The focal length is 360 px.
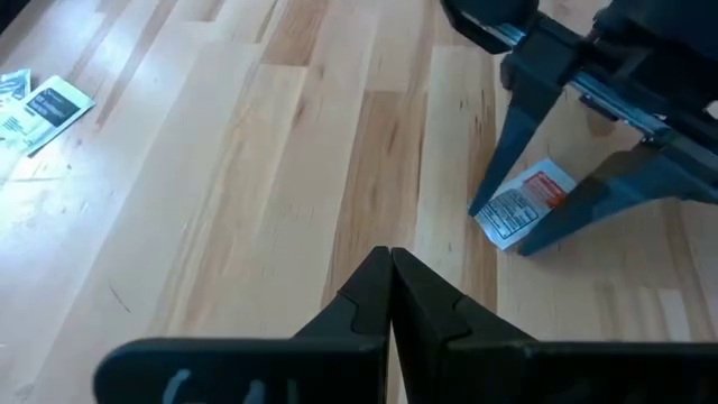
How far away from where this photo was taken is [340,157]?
0.746 ft

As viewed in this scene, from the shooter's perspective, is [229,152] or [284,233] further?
[229,152]

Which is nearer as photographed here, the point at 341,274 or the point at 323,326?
the point at 323,326

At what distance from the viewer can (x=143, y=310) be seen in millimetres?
192

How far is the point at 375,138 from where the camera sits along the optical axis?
232mm

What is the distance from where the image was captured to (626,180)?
15.1 cm

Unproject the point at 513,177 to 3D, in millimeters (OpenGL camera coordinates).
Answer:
(89, 17, -212)

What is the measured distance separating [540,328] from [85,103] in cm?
33.2

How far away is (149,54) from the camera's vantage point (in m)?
0.285

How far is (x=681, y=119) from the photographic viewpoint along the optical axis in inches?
5.64

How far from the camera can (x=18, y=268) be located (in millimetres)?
208

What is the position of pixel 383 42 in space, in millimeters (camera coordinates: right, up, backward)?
(16, 123, -272)

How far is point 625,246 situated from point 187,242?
239 millimetres

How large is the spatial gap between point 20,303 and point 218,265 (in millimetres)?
110

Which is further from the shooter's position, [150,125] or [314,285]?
[150,125]

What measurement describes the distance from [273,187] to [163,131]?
9.5 centimetres

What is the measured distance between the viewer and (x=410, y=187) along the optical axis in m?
0.214
